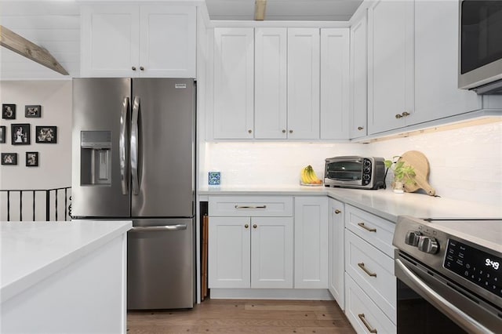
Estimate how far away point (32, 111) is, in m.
4.00
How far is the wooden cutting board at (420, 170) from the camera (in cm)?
197.5
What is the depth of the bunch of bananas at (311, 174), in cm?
272.7
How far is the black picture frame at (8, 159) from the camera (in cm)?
402.3
